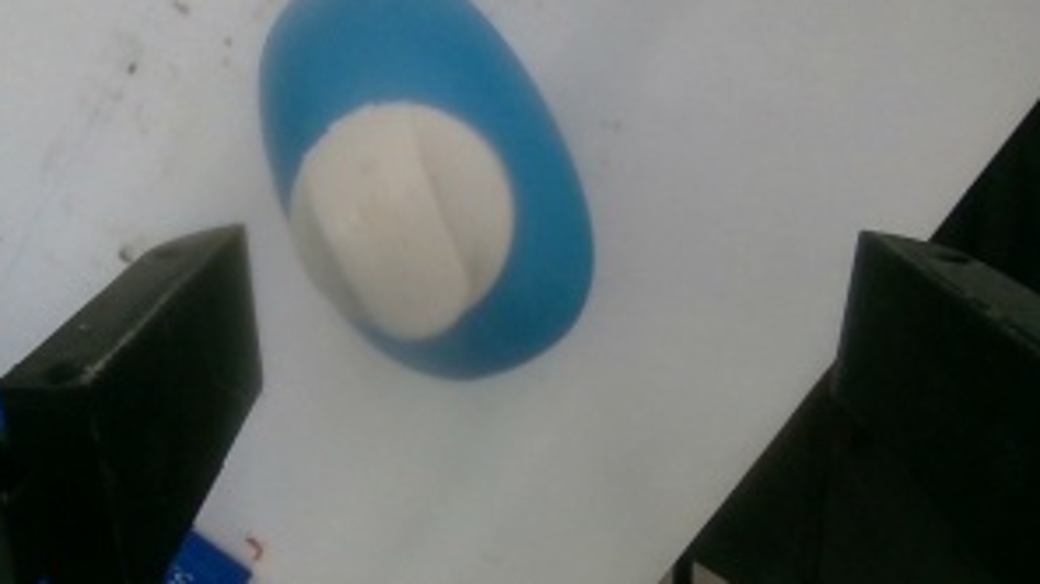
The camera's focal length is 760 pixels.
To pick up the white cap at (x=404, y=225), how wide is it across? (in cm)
3.3

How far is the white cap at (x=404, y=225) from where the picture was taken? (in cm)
10.0

